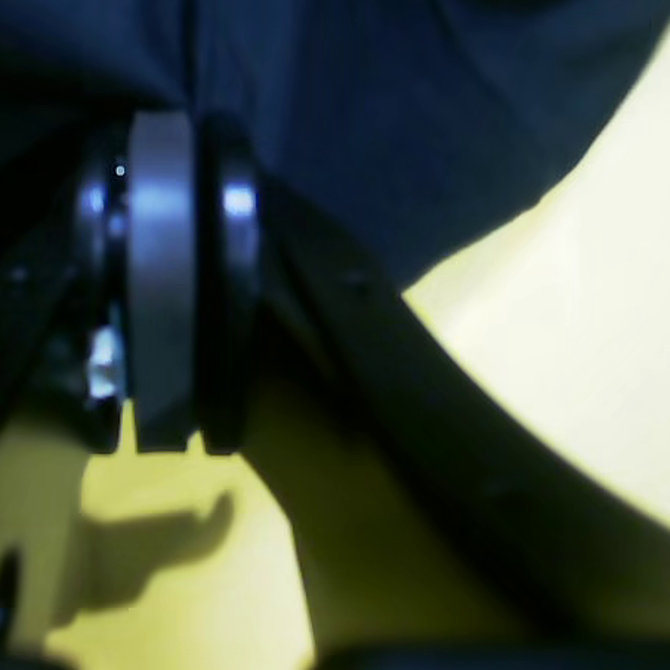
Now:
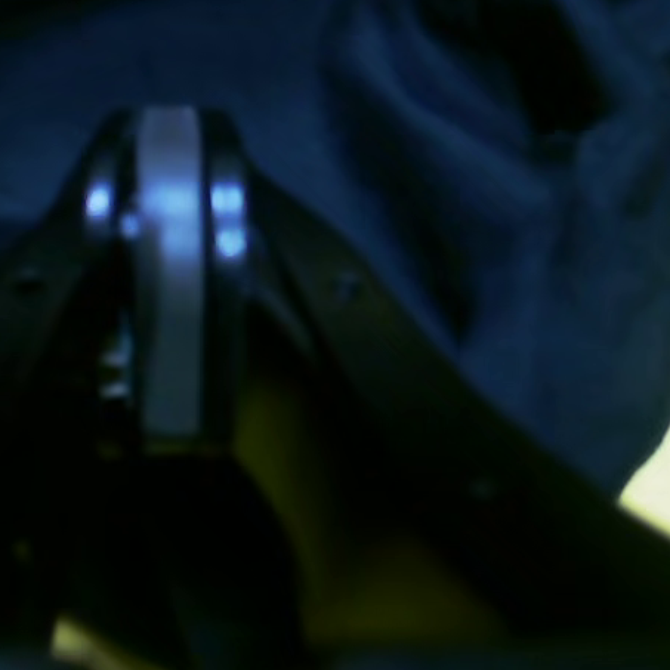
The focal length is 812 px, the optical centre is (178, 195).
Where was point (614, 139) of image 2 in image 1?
out of view
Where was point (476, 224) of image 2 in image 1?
out of view
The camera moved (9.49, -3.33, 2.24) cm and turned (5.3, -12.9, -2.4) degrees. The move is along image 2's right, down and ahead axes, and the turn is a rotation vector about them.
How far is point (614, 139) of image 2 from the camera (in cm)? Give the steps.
Same point in image 1: out of view, so can't triangulate
Estimated depth ≈ 17.2 cm
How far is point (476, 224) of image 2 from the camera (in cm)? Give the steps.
Same point in image 1: out of view, so can't triangulate
Estimated depth ≈ 16.3 cm
